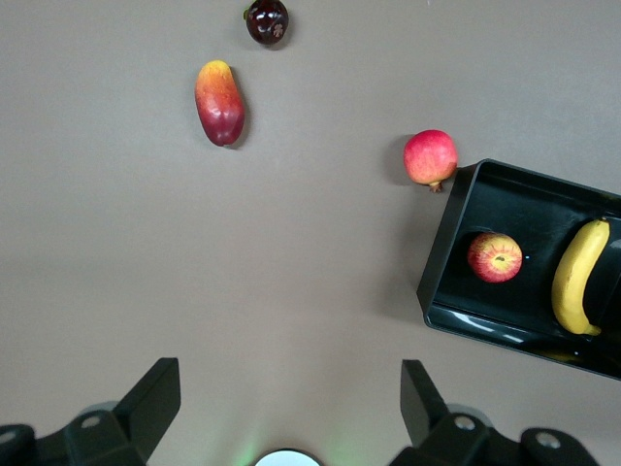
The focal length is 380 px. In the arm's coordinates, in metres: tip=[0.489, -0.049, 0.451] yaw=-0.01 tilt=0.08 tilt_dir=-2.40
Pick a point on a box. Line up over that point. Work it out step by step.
Box: pixel (443, 254)
Spot straight below the gripper: (324, 235)
Error right in the image ≈ 0.171 m
Error up in the image ≈ -0.018 m
Image right, in the arm's axes = (cos(yaw), sin(yaw)) = (cos(-0.01), sin(-0.01)) = (1.000, -0.010)
Image up, in the arm's axes = (-sin(yaw), cos(yaw)) = (0.010, 1.000)
Move = error right × image right + error up × image up = 0.171 × (1.000, -0.010) + (-0.018) × (0.010, 1.000) = (0.171, -0.020) m
Goal = tip + move = (0.489, -0.049) + (0.171, -0.020) = (0.660, -0.069) m
Distance to move = √(0.171² + (-0.020)²) = 0.172 m
Lined up before moving (within 0.02 m)? 0.172 ≥ 0.02, so no
